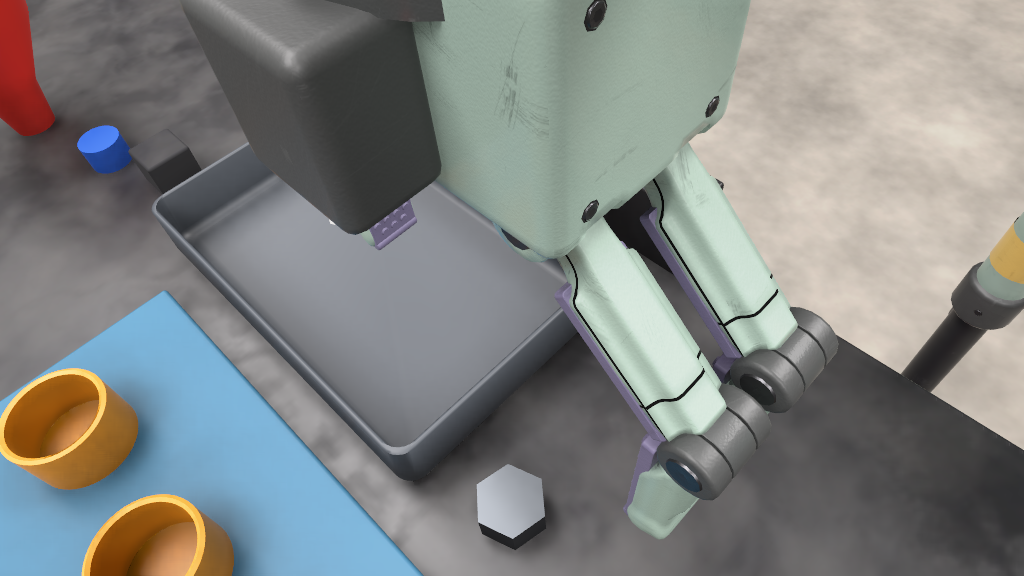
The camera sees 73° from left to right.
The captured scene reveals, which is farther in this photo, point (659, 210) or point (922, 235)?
point (922, 235)

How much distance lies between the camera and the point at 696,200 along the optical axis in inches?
5.43

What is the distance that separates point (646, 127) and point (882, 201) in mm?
1688

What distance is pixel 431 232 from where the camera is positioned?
402 mm

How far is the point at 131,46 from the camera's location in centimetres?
54.1

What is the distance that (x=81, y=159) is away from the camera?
1.529ft

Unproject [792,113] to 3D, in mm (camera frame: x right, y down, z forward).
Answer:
(712, -443, 1773)

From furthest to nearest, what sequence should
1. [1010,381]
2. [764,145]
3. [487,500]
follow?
1. [764,145]
2. [1010,381]
3. [487,500]

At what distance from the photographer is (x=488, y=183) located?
115 millimetres

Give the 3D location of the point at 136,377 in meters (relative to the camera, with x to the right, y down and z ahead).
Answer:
(-0.185, 0.044, 0.345)

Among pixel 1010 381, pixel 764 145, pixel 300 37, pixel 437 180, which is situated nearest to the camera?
pixel 300 37

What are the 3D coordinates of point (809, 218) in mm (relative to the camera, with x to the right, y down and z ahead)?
(667, -156, 1567)

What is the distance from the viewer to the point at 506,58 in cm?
9.0

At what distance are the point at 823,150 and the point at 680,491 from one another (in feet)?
5.70

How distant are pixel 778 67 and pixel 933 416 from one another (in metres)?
1.78

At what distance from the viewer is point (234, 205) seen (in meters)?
0.42

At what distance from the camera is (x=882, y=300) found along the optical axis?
56.13 inches

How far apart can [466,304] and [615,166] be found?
262 millimetres

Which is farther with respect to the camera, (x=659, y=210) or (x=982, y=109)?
(x=982, y=109)

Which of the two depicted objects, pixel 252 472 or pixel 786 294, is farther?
pixel 786 294

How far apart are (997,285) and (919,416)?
1.229 feet

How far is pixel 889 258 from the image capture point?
148.6 centimetres

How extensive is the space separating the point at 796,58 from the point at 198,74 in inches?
69.94
